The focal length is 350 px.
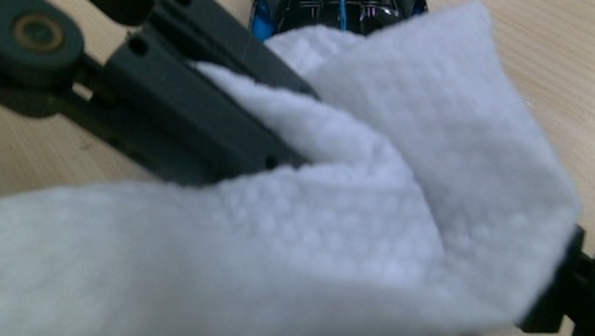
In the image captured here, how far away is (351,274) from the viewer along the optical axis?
0.169 ft

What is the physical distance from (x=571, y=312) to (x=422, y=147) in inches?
1.70

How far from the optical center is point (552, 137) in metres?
0.120

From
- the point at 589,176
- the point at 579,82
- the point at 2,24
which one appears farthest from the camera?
the point at 579,82

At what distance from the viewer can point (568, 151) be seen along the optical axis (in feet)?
0.382

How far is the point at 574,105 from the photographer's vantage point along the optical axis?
0.127 metres

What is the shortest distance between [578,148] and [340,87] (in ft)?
0.342

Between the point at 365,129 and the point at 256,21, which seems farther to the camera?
the point at 256,21

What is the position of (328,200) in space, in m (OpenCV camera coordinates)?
(0.005, 0.005, 0.055)

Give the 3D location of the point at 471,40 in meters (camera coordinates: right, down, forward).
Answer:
(0.031, -0.023, 0.062)

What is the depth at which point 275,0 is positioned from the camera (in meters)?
0.119

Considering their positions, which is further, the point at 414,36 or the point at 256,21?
the point at 256,21

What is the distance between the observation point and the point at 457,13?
0.211ft

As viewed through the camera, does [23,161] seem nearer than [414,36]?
No

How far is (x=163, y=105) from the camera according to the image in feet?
0.166

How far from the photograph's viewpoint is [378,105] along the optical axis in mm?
60

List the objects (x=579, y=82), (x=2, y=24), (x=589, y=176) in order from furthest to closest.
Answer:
(x=579, y=82), (x=589, y=176), (x=2, y=24)

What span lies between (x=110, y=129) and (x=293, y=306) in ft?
0.124

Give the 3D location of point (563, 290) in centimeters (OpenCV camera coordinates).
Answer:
(5.0, 2.3, 6.4)

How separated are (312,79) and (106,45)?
0.124 metres

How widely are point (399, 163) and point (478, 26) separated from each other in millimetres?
31

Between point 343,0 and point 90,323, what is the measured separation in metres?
0.102

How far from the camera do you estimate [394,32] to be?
6.1 cm
